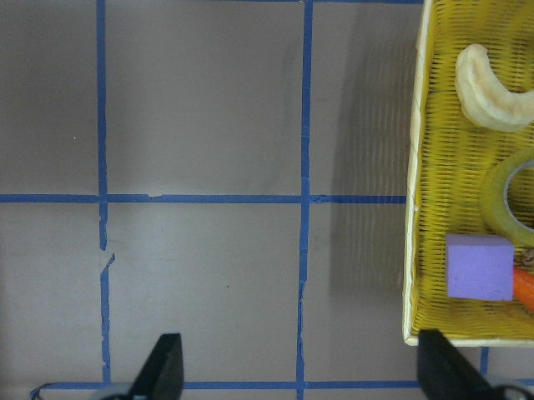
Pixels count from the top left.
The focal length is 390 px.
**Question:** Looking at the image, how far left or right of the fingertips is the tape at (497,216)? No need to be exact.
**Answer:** 23 centimeters right

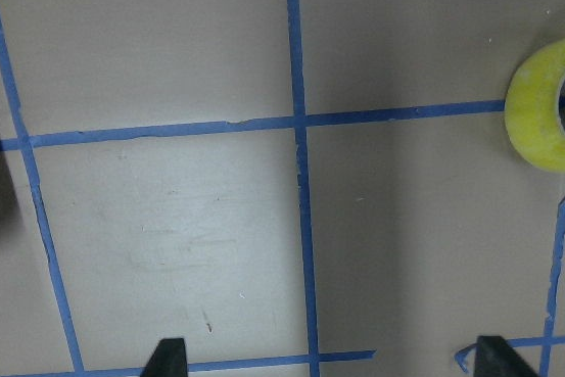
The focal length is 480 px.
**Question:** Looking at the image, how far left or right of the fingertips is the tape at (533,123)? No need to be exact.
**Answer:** 17 centimeters right

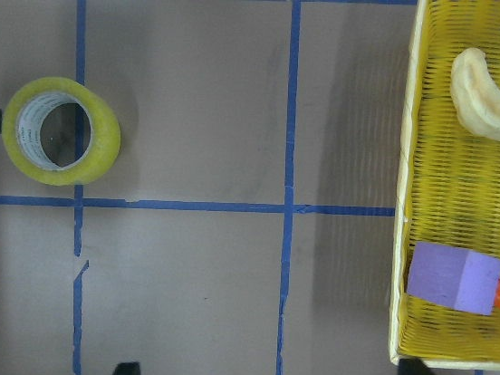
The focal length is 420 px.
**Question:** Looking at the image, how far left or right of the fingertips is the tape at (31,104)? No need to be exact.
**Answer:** 23 centimeters left

